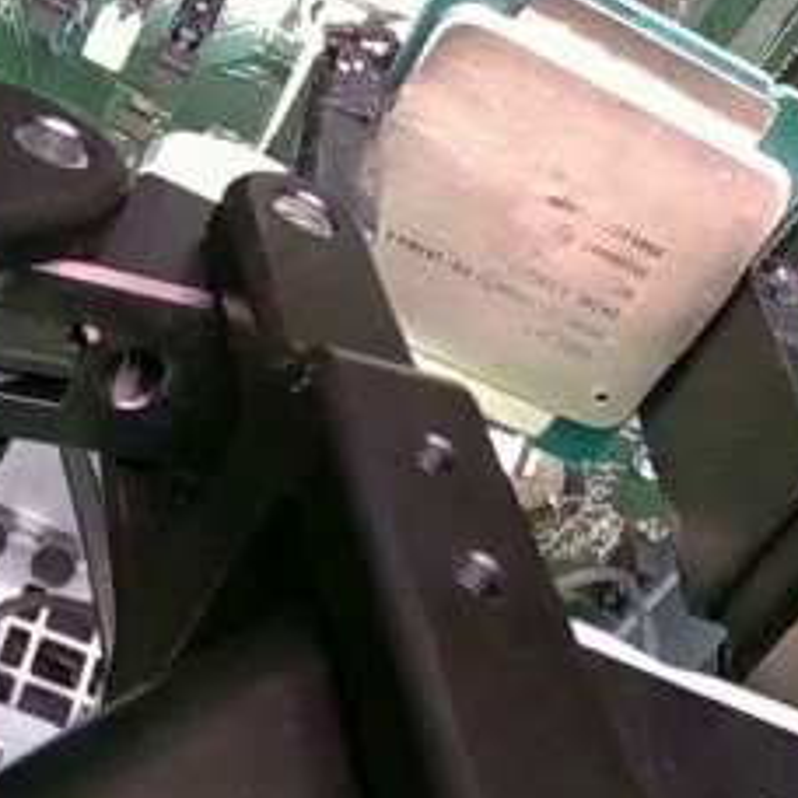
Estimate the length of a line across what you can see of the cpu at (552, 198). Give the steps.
Actual size ≈ 4.3 cm
Edges: (386, 104), (727, 297)
Apparent size = √((727 − 386)² + (297 − 104)²) = 392 px
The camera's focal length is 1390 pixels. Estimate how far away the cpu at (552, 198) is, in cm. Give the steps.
Depth = focal length × actual size ÷ apparent size = 1390 × 4.3 ÷ 392 = 15.2 cm
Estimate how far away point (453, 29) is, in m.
0.138
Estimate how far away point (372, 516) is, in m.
0.080
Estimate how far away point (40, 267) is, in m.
0.102
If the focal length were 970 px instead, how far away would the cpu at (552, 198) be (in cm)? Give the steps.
Depth = focal length × actual size ÷ apparent size = 970 × 4.3 ÷ 392 = 10.6 cm
